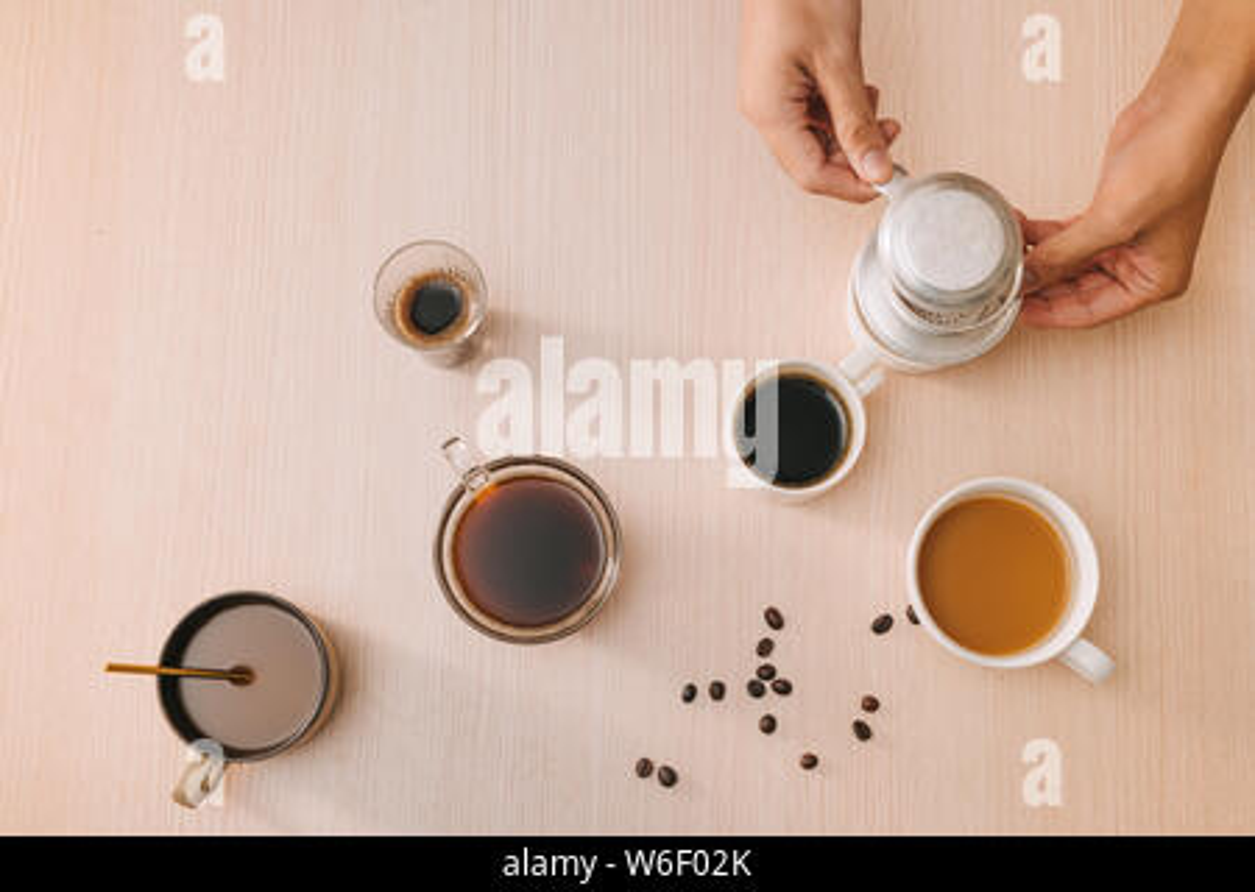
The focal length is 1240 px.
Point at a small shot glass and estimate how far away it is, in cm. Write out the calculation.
Pixel: (433, 302)
Opposite edges: (402, 249), (464, 360)
Size in the image = √((464 − 402)² + (360 − 249)²) = 127 px
True size ≈ 6.4 cm
Distance from the camera = focal length × true size / size in the image = 1240 × 6.4 / 127 = 62.5 cm
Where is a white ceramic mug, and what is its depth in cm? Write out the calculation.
Pixel: (1077, 581)
Opposite edges: (955, 489), (1105, 678)
Size in the image = √((1105 − 955)² + (678 − 489)²) = 241 px
True size ≈ 11.6 cm
Distance from the camera = focal length × true size / size in the image = 1240 × 11.6 / 241 = 59.7 cm
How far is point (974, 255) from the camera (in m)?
0.545
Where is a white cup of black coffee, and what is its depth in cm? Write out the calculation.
Pixel: (801, 425)
Opposite edges: (732, 483), (874, 360)
Size in the image = √((874 − 732)² + (483 − 360)²) = 188 px
True size ≈ 9.2 cm
Distance from the camera = focal length × true size / size in the image = 1240 × 9.2 / 188 = 60.7 cm
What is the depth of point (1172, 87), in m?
0.617
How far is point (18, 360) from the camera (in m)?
0.640
